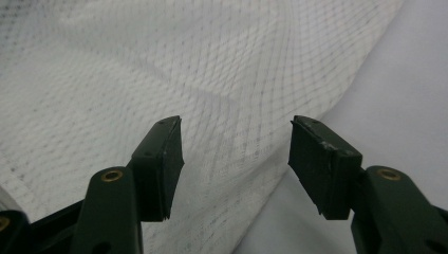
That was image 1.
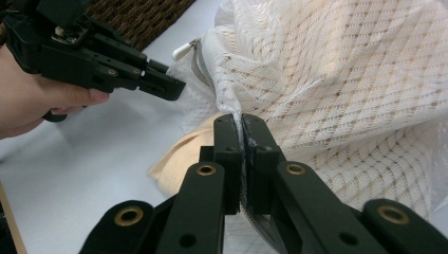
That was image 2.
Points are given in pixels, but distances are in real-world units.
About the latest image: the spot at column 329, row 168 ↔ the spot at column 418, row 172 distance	5.8 centimetres
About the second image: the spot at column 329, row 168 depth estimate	16.1 centimetres
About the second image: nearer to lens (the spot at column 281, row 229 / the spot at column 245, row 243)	the spot at column 281, row 229
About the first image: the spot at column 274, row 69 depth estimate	15.3 centimetres
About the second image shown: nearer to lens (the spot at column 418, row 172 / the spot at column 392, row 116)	the spot at column 392, row 116
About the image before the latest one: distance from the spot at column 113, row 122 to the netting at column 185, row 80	5.4 centimetres
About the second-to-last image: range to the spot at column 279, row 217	11.3 centimetres
